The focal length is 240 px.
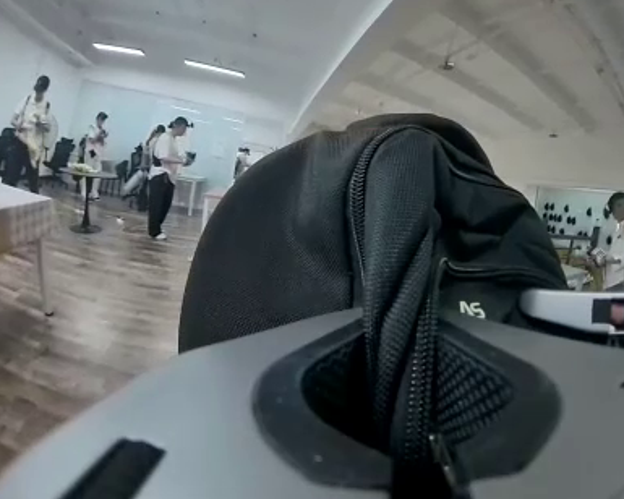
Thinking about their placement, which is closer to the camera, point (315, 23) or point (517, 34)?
point (517, 34)

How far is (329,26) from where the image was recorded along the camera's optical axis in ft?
9.584

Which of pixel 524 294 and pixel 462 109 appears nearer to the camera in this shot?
pixel 524 294

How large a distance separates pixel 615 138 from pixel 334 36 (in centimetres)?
645.6

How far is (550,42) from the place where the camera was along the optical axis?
139.6 centimetres

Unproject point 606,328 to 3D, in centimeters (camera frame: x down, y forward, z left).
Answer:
(6.9, 8.8, -18.0)

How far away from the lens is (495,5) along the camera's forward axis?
134.2 centimetres

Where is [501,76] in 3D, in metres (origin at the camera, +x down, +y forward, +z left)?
(-3.012, 2.714, -3.207)

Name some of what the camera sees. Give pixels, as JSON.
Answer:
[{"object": "black mesh strap", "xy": [401, 336]}]

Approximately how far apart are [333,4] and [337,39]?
880mm

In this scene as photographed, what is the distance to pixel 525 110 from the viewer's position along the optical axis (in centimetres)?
345.6

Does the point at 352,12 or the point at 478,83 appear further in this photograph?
the point at 478,83

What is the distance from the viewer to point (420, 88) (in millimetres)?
4181

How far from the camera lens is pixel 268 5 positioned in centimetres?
273.7

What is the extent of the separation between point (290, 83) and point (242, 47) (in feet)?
4.601

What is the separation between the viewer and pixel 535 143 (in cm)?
411.4

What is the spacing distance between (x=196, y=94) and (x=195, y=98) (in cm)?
8.2

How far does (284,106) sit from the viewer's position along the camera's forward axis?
17.788 feet
